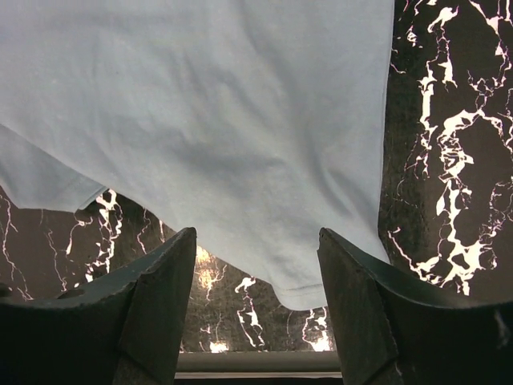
lateral correction for the cloth at column 230, row 115 = Left.
the cloth at column 230, row 115 z distance from camera = 26.0 centimeters.
